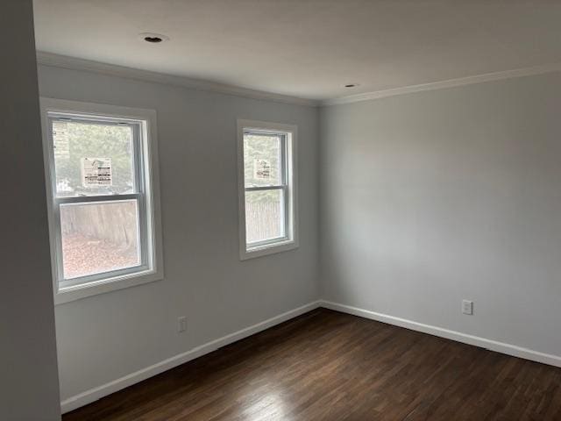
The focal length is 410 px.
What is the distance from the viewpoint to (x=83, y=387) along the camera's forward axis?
2.95 metres

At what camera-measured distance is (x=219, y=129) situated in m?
3.75

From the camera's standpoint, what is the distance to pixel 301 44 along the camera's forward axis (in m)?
2.53

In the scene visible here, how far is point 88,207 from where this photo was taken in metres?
3.02

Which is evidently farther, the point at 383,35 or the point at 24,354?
the point at 383,35

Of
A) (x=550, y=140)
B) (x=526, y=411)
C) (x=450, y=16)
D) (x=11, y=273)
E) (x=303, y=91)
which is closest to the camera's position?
(x=11, y=273)

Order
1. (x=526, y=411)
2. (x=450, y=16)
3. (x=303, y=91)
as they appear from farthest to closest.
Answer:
(x=303, y=91), (x=526, y=411), (x=450, y=16)

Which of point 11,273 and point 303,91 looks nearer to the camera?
point 11,273

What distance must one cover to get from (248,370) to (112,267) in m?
1.41

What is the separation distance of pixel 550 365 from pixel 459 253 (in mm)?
1144

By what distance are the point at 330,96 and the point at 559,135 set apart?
220cm

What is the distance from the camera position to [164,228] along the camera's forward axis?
3.38m

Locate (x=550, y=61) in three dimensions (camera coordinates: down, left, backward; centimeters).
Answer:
(-116, -210, -316)

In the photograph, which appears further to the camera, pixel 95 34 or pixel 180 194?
pixel 180 194

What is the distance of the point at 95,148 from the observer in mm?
3027

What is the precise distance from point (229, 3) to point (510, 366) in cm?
350

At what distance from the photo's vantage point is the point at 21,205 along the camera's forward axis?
1.50 metres

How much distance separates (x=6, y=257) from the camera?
147 cm

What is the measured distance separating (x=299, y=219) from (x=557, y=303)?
2577 millimetres

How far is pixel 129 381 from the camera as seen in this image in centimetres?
320

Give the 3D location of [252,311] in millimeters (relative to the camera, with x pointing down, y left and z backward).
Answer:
(1049, 295, -4211)

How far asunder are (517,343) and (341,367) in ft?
5.24

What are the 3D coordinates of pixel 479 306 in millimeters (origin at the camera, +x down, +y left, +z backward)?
(897, -1864, -3801)
